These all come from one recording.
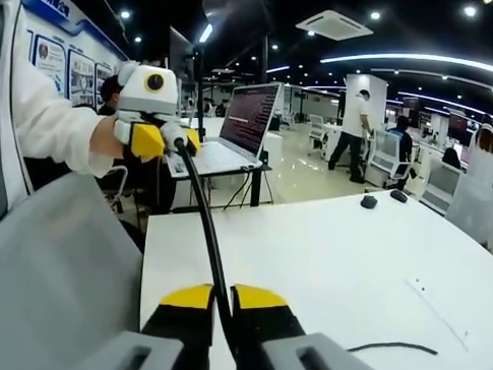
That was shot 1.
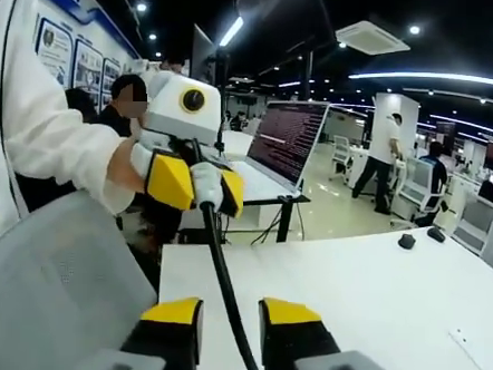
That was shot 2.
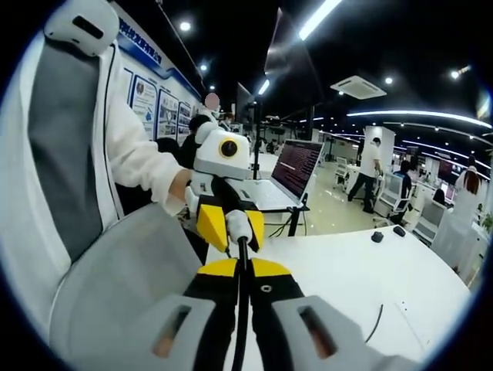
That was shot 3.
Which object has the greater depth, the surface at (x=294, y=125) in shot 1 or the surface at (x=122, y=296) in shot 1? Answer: The surface at (x=294, y=125) in shot 1.
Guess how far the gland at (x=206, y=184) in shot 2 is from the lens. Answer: Roughly 12.9 cm.
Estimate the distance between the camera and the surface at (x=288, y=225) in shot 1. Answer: Its depth is about 60.4 cm.
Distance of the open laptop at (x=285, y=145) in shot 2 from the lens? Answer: It's 66.3 cm away.
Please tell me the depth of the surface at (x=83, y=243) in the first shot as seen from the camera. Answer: I'd estimate 26.7 cm.
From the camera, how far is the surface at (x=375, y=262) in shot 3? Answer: Close to 43.3 cm.
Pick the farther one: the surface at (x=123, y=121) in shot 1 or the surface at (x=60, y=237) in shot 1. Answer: That's the surface at (x=60, y=237) in shot 1.
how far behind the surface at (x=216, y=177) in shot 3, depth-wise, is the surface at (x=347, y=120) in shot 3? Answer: I'd say 438.9 cm.
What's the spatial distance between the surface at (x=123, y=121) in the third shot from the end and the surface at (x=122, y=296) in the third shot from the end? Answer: Approximately 30.5 cm.
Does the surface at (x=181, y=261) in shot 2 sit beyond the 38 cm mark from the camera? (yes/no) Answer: yes
